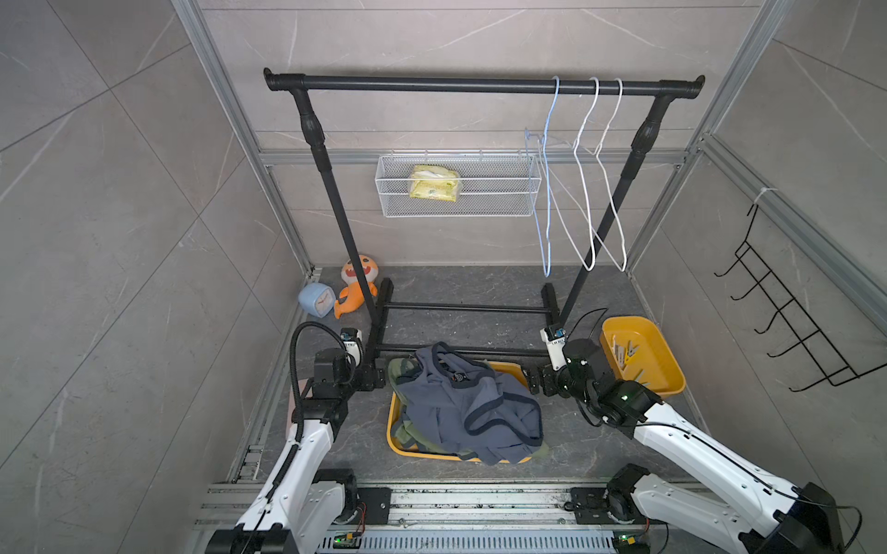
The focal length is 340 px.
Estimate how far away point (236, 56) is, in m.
0.77
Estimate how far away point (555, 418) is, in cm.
88.3
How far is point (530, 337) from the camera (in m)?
1.04
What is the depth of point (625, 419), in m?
0.54
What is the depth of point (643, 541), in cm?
72.6
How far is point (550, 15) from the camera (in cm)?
71.2
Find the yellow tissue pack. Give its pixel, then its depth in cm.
(428, 181), 87.9 cm
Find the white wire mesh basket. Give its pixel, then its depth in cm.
(418, 186), 88.2 cm
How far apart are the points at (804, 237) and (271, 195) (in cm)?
127.1
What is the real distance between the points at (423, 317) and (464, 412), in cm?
44.4
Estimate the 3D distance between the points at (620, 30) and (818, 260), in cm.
60.7
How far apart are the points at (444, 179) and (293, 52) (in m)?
0.43
